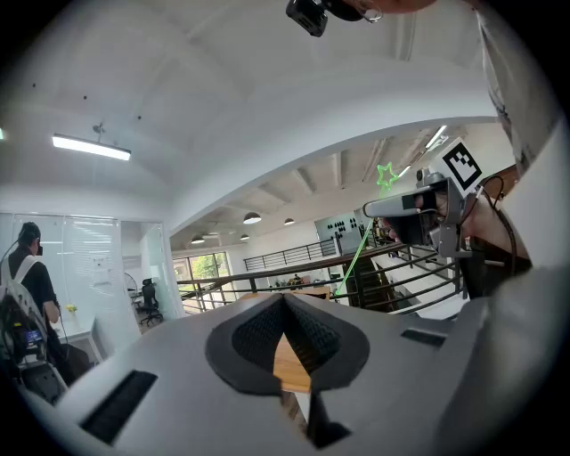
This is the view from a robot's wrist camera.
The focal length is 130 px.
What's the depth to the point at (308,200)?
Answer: about 289.5 in
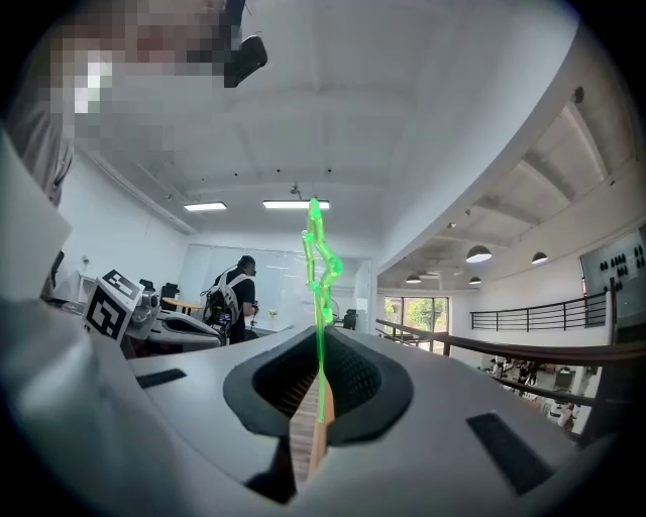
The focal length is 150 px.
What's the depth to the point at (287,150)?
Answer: about 97.9 in
